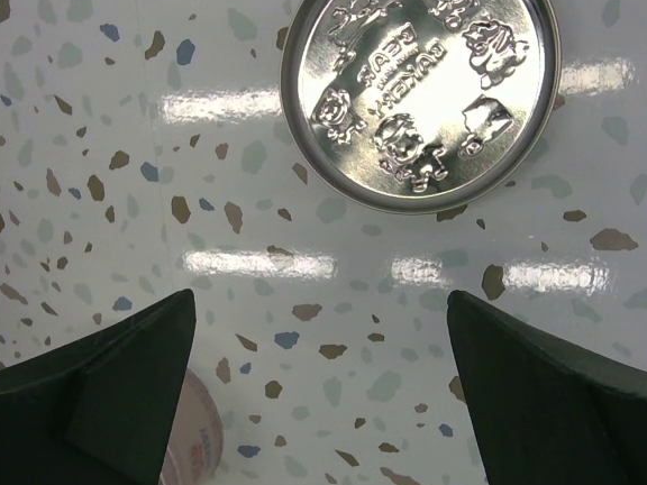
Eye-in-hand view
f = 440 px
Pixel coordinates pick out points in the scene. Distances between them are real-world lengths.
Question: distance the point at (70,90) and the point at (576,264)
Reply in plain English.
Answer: In the real scene, the point at (70,90) and the point at (576,264) are separated by 33.7 centimeters, point to point.

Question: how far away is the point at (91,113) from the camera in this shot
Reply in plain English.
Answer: The camera sees the point at (91,113) at a depth of 30.2 centimeters.

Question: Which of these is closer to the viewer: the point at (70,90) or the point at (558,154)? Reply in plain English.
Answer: For the point at (70,90) versus the point at (558,154), closer to the camera is the point at (558,154).

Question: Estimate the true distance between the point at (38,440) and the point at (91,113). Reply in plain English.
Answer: A straight line from the point at (38,440) to the point at (91,113) would be 28.6 centimeters long.

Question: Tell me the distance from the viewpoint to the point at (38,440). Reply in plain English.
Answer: In camera coordinates, the point at (38,440) has a depth of 6.8 centimeters.

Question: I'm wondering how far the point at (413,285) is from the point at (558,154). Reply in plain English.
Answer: In the real scene, the point at (558,154) and the point at (413,285) are separated by 10.3 centimeters, point to point.

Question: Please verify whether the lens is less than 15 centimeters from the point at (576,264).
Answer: No

